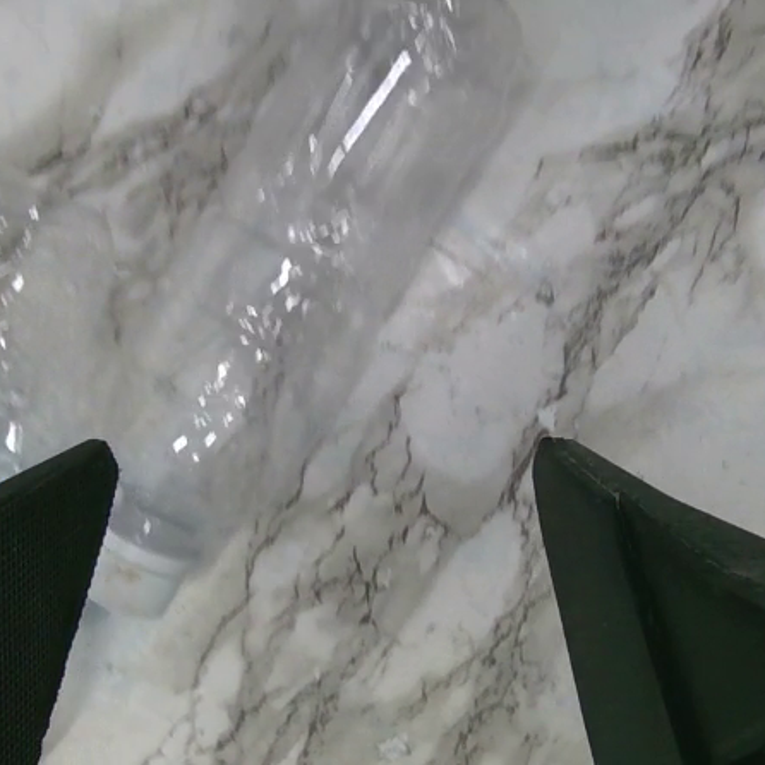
- Is the bottle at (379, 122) to the right or left of the gripper in the image?
- Right.
- From the camera's view, to reach the bottle, which way must the white cap at (136, 575) travel horizontally?
- Right.
- Which way, up or down in the image, would the bottle have to slide to end up at the white cap at (136, 575)?
- Down.
